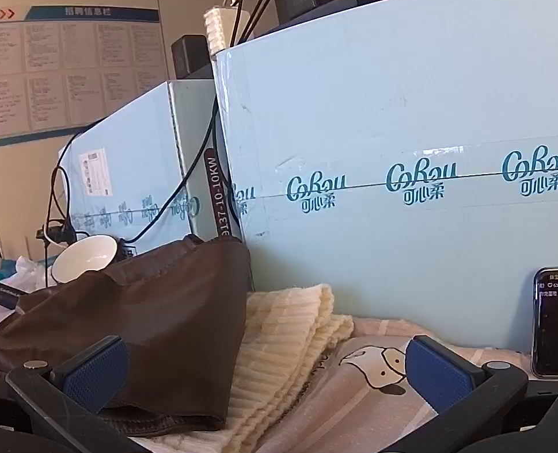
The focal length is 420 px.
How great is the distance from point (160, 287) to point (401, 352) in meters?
0.19

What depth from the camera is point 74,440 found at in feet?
0.20

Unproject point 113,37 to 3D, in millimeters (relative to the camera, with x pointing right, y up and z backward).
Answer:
(-979, 1140, -2263)

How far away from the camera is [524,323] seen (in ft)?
0.89

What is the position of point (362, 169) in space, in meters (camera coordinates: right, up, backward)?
(0.063, 0.043, -0.320)

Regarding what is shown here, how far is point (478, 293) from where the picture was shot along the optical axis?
0.947ft

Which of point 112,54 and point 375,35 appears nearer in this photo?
point 375,35

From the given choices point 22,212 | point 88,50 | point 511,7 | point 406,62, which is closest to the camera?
point 511,7

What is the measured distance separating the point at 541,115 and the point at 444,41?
3.33 inches

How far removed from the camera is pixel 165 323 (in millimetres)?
267

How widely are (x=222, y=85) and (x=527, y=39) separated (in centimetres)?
25.9

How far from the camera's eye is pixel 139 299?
1.111ft

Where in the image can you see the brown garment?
(141, 314)

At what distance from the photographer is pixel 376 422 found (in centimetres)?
22.7

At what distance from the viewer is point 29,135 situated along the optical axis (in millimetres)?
1909

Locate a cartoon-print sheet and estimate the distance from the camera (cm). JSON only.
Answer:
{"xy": [394, 406], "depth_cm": 23.8}

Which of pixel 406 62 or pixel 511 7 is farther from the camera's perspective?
pixel 406 62

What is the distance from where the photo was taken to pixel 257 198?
37.7 centimetres

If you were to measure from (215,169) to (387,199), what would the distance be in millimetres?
222

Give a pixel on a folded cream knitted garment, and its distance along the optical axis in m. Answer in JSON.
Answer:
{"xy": [291, 343], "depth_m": 0.284}
